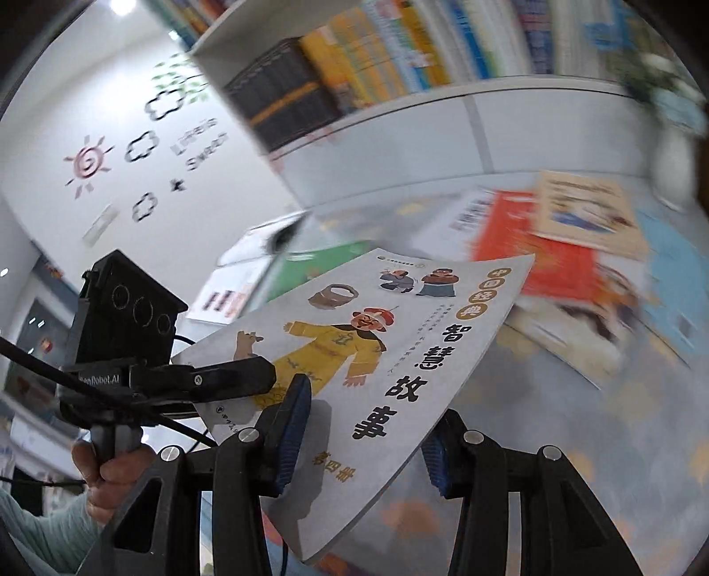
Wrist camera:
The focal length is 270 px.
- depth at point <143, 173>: 40.8 in
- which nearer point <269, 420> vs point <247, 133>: point <269, 420>
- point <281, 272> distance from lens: 21.2 in
